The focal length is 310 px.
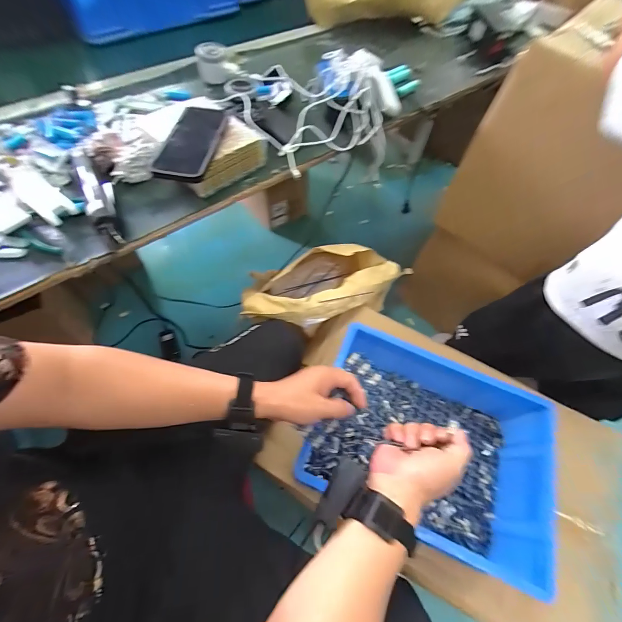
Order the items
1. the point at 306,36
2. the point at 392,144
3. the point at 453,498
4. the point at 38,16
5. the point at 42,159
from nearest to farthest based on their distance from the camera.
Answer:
the point at 42,159 → the point at 453,498 → the point at 38,16 → the point at 306,36 → the point at 392,144

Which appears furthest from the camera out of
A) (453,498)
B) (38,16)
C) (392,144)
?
(392,144)

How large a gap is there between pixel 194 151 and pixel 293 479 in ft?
1.953

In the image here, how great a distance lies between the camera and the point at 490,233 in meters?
1.100

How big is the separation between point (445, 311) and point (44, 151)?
50.82 inches

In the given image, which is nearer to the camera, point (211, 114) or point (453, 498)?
point (211, 114)

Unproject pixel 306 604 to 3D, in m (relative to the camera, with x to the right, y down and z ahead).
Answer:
(-0.005, 0.279, 0.297)

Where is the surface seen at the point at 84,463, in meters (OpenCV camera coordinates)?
(-0.292, 0.197, 0.404)

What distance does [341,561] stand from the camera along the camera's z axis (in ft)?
1.035

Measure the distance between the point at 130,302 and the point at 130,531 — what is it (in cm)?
94.6

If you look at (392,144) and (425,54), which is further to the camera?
(392,144)

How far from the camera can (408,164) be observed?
64.69 inches

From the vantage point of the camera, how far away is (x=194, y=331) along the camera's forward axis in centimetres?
119.7

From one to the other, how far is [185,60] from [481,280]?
3.717 feet

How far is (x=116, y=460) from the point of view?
0.424 m

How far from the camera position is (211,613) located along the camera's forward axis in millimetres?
356

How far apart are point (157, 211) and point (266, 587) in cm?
52.9

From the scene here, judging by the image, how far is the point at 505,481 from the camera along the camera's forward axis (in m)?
0.608

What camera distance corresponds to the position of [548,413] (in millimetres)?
554

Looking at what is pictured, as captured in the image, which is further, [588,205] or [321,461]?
[588,205]

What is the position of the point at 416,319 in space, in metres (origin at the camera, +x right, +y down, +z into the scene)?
(0.412, 0.035, 1.229)

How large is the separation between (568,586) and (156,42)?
1.385 meters

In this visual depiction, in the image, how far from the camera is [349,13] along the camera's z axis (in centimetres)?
82.1
